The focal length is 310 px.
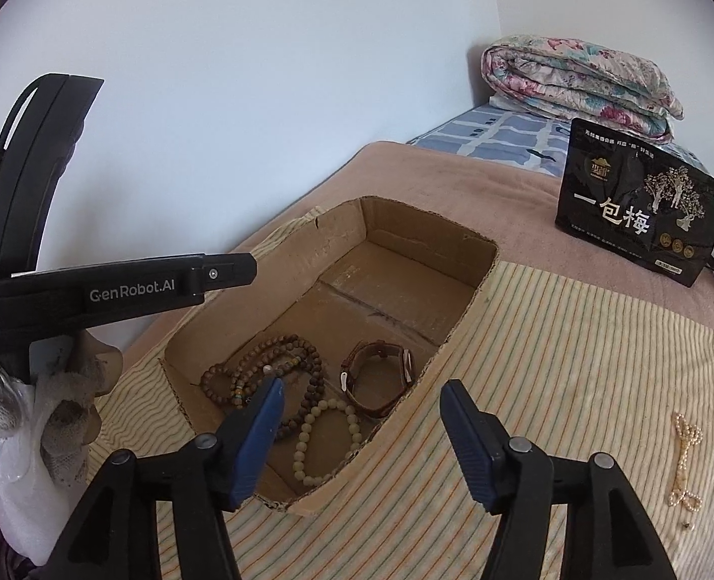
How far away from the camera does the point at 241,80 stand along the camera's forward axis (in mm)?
343

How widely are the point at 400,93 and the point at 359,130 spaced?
0.580 ft

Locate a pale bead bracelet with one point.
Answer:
[306,433]

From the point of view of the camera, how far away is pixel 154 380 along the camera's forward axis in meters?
0.279

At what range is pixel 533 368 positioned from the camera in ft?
0.725

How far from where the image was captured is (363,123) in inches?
22.36

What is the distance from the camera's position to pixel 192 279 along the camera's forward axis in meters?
0.106

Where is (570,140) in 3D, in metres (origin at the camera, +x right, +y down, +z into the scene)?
(0.260, -0.186, 0.279)

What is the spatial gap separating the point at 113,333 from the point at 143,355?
75 millimetres

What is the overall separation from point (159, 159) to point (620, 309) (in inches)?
21.93

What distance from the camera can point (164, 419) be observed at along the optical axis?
24.3 centimetres

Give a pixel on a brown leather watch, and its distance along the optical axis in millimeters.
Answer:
(376,353), 251 millimeters

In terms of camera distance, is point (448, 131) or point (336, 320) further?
point (448, 131)

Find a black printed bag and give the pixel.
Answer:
[643,207]

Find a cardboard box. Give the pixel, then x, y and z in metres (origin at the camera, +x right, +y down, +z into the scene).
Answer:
(336, 232), at (-0.022, -0.062, 0.331)

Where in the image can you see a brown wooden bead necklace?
(281, 340)

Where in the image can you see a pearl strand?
(683, 459)

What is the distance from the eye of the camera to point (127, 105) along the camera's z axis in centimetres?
24.0

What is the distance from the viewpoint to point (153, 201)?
32.2 cm

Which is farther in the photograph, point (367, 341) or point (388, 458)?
point (367, 341)

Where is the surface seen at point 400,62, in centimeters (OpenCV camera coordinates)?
(10.0, -53.2, 57.5)

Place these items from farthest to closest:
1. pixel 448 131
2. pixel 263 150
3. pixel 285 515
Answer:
pixel 448 131
pixel 263 150
pixel 285 515

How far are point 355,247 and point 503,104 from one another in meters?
0.951
